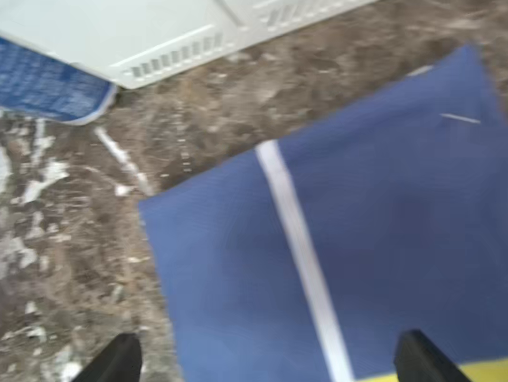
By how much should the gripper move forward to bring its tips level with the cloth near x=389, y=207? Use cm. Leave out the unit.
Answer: 5.1
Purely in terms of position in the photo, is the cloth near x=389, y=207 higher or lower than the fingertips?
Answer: higher
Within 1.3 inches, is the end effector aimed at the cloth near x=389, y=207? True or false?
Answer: false
